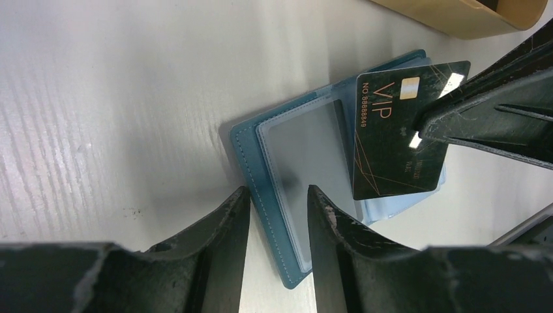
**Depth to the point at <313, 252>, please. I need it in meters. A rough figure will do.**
Estimated at 0.11m.

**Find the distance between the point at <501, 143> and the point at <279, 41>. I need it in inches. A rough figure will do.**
~5in

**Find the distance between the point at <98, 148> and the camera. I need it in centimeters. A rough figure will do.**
Close to 12cm.

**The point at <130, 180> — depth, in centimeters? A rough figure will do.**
That's 12cm.

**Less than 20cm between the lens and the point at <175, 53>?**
Yes.

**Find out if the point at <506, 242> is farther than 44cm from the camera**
No.

